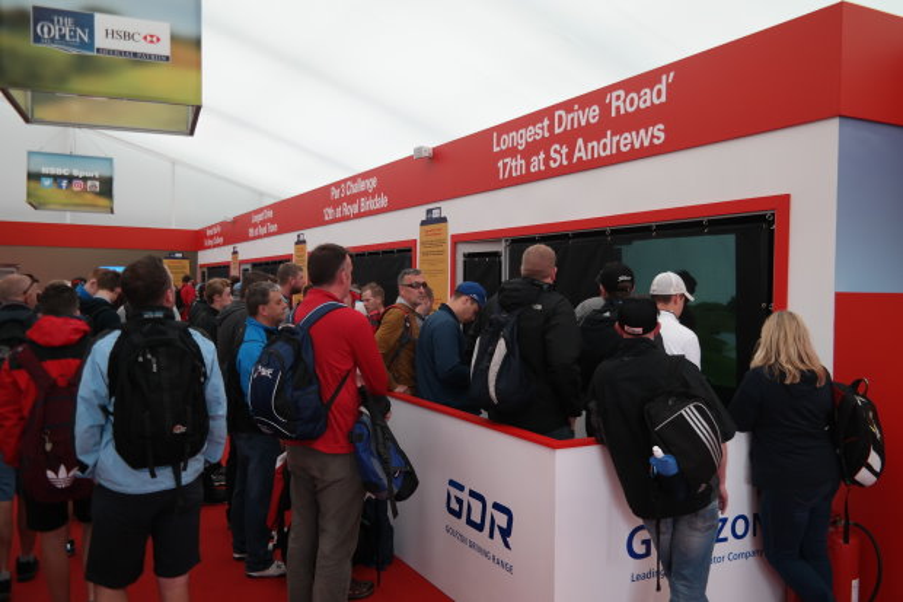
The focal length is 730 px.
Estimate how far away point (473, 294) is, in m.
4.527
